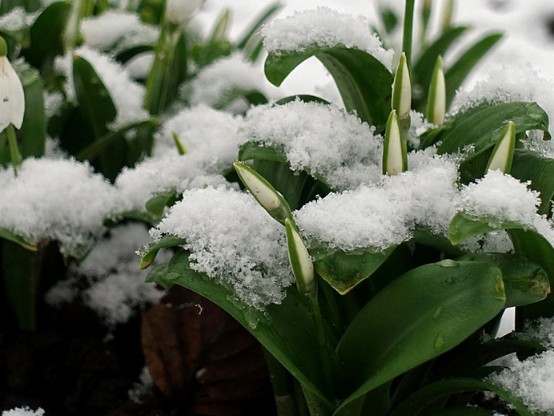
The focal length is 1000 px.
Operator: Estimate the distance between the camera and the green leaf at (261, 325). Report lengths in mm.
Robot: ~212 mm
